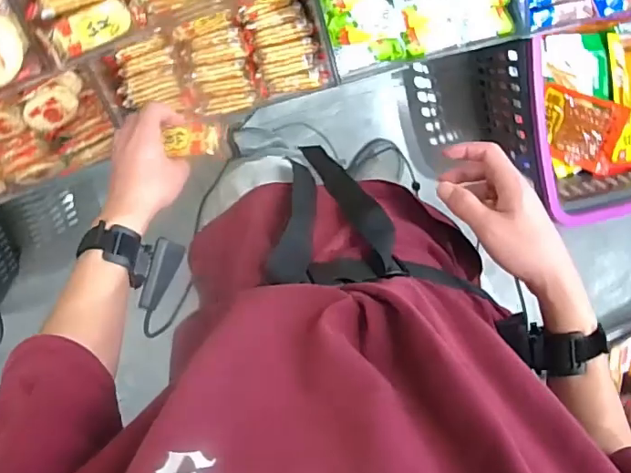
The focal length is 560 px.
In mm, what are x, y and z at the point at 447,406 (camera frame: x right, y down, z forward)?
(83, 101, 324)

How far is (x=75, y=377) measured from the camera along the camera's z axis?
363 millimetres

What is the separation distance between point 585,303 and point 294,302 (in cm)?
24.3

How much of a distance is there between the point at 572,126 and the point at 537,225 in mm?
744

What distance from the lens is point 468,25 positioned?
0.734 metres

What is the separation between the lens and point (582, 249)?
151.1 centimetres

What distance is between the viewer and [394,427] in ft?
0.987

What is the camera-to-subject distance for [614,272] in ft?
4.936

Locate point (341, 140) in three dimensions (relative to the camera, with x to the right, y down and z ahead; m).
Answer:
(0.068, -0.235, 1.375)

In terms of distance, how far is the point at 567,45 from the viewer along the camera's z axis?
996mm

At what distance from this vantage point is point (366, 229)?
49.9cm

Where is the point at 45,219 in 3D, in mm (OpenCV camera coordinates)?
(-729, -48, 1400)

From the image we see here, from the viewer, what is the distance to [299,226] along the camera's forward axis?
486mm

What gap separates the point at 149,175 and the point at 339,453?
13.78 inches

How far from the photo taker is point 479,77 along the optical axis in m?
1.227
